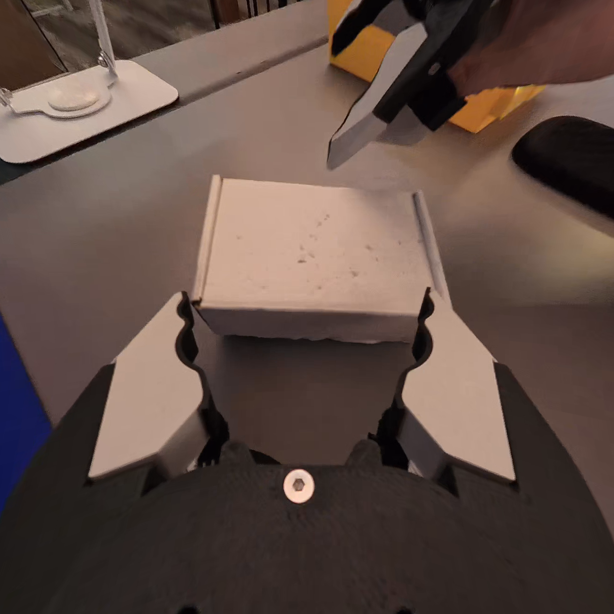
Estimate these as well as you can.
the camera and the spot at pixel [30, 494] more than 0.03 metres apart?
Yep
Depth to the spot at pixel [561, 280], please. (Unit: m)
Around 0.231 metres.
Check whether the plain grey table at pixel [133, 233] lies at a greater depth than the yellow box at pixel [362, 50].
Nope
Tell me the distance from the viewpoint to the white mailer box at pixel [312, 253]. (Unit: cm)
Approximately 16.7 centimetres.
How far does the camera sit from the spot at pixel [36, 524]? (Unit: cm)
Roughly 4.9 centimetres from the viewpoint.
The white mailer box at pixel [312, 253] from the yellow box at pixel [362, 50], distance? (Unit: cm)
I'd say 38.7 centimetres.
